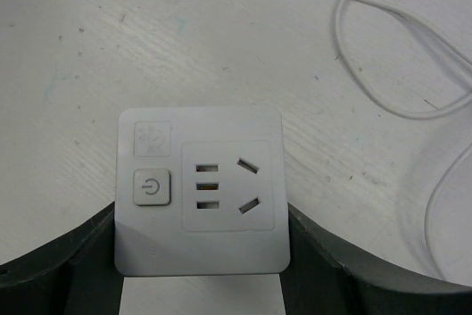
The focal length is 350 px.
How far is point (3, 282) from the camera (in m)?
0.063
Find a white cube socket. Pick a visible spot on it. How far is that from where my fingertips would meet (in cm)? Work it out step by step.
Where the fingertips would meet: pixel (202, 209), depth: about 14.9 cm
White cube socket: pixel (202, 206), depth: about 11.8 cm
Forward = object depth - fingertip depth = 11.8 - 14.9 = -3.1 cm
Right of the fingertips: about 0.0 cm
Down from the fingertips: about -0.5 cm
Distance = sqrt(forward^2 + right^2 + down^2) = sqrt((-3.1)^2 + 0.0^2 + (-0.5)^2) = 3.1 cm
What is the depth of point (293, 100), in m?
0.222
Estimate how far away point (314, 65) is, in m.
0.221
